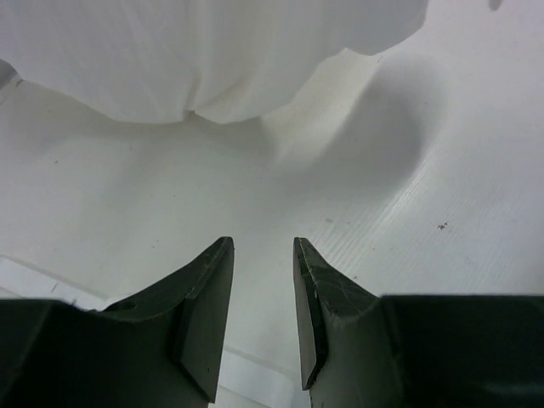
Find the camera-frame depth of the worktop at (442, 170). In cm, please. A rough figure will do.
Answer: Roughly 34 cm.
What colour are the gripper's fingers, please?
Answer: The gripper's fingers are black.
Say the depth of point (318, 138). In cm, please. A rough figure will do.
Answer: About 37 cm from the camera.
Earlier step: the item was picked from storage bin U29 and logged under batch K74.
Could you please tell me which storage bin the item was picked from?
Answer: Storage bin U29
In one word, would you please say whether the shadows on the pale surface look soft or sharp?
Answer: Soft
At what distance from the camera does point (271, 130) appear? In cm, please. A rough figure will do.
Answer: It's 38 cm away.
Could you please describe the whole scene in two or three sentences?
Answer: Two gripper fingers reach in from the bottom of the view, pointing towards a pale, slightly marked surface. A soft-looking white item, perhaps cloth or a bag, hangs or lies across the top and casts soft shadows below it.
